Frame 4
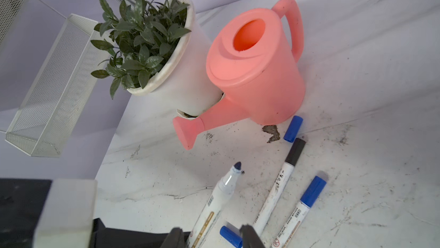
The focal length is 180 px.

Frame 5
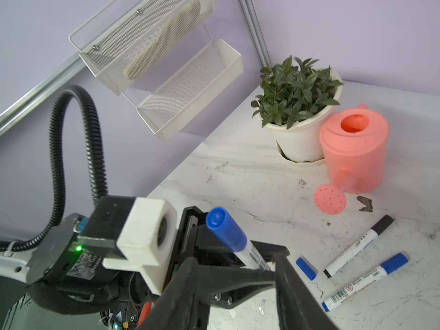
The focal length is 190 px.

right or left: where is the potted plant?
Right
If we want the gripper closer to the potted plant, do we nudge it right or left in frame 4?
Left
